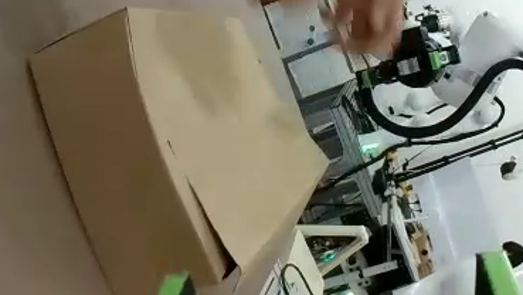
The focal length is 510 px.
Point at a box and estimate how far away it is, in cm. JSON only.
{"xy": [182, 158], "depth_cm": 31.3}
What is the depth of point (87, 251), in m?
0.309
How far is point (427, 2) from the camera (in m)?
3.982
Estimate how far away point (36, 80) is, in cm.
30.1
